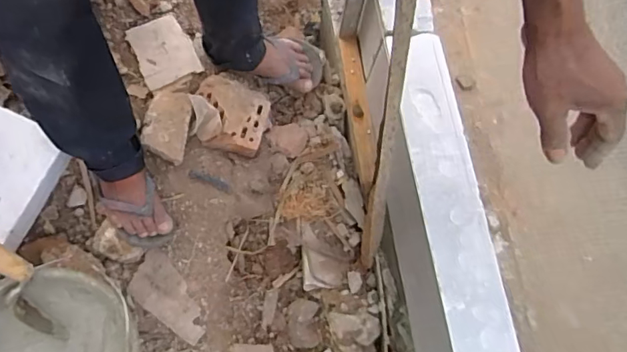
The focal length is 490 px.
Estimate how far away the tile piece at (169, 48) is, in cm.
107.1
